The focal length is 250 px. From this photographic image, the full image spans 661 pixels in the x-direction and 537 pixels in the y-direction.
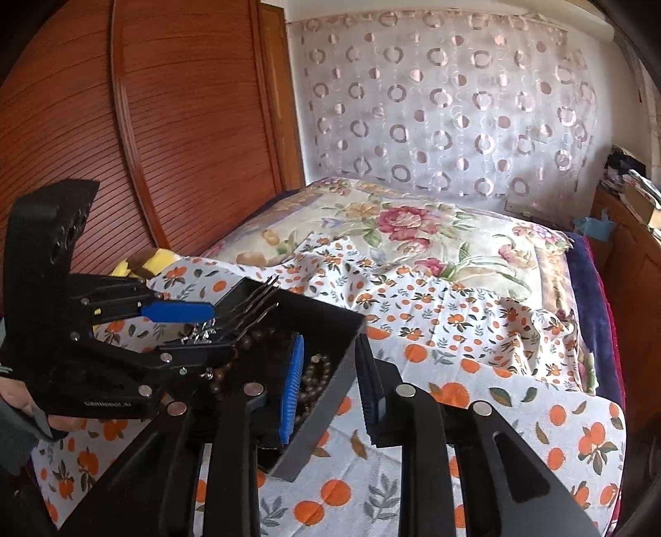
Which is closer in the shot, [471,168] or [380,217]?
[380,217]

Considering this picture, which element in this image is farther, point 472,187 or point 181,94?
point 472,187

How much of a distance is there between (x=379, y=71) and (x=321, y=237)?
149.3 centimetres

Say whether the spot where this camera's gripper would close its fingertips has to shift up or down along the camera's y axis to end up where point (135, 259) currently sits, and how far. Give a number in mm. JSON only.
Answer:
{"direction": "up", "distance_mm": 85}

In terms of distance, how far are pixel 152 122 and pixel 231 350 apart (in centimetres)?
92.4

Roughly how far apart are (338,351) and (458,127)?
1.856 m

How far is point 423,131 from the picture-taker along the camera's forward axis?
5.044 ft

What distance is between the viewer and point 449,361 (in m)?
0.200

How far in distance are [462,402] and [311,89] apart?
2.297 metres

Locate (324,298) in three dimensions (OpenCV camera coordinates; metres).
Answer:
(-0.010, 0.046, 0.608)

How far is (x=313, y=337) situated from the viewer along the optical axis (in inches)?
8.48

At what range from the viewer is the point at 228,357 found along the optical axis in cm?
15.3

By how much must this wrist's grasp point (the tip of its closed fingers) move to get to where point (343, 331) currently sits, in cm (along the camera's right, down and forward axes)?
(1.0, 0.4, 6.3)

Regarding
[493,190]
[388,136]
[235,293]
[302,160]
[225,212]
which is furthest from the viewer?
[302,160]

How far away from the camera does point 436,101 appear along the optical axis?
1340mm

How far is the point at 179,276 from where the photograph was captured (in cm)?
36.1

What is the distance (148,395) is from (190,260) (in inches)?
14.07

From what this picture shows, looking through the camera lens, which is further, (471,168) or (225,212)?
(471,168)

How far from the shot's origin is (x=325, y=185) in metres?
1.286

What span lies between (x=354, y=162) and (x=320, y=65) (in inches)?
36.38

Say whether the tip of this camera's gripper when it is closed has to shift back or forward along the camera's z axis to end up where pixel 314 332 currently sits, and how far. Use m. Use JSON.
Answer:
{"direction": "forward", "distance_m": 0.085}

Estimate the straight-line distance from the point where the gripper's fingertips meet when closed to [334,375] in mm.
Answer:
31

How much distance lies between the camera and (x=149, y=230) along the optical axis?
0.764m

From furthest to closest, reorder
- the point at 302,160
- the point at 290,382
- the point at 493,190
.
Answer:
the point at 302,160, the point at 493,190, the point at 290,382

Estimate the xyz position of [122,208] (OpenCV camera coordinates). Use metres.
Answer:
(-0.719, -0.243, 0.640)

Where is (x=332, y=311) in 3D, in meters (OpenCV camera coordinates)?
(0.003, 0.025, 0.194)

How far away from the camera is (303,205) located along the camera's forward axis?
1.115m
